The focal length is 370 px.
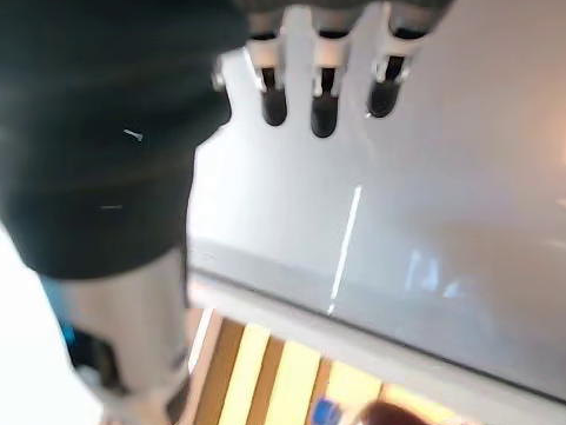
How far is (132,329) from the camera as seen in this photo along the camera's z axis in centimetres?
7.6

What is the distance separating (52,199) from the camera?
0.196 feet

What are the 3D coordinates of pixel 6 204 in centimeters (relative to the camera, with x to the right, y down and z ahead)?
(-4.6, -0.1, 6.0)

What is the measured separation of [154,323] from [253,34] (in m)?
0.09

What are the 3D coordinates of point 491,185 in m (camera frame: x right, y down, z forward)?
(0.145, -0.019, 0.263)

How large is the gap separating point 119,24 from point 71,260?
0.137 feet

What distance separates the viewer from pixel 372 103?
0.17m

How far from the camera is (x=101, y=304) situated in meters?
0.07

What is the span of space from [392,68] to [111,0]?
0.12 m

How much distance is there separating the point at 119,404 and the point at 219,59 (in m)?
0.08

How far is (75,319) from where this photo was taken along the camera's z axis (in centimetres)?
7.1

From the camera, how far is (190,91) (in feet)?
0.20

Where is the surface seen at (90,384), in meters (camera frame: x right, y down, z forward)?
(-0.041, 0.036, 0.078)

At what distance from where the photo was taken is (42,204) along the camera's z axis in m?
0.06

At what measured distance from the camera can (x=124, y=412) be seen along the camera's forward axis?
0.08 metres

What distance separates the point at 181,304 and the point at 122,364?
0.02 m

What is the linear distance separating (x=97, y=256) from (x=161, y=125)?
0.089ft

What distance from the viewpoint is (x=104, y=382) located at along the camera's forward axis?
77 millimetres
